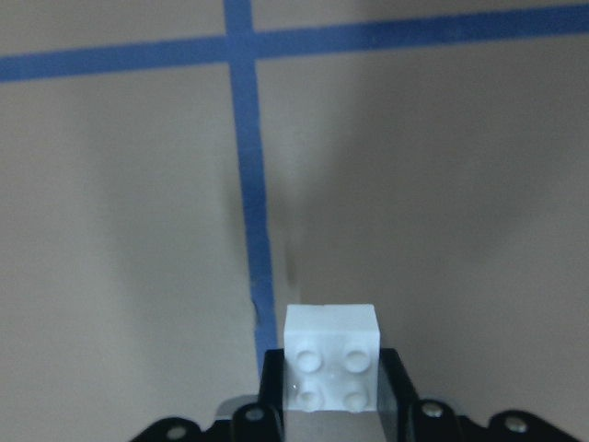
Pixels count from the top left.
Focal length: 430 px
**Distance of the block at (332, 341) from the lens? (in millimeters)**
Approx. 146 millimeters

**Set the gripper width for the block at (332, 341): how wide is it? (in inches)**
Approx. 1.2 inches

